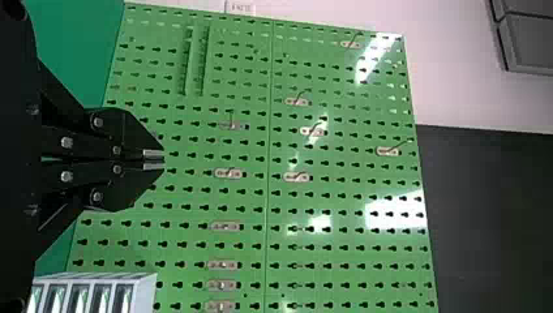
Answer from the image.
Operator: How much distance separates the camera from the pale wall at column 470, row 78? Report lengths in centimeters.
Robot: ~117 cm.
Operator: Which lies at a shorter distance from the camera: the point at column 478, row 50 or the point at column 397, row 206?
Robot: The point at column 397, row 206.
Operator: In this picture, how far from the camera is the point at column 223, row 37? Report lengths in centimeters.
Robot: ~94 cm.
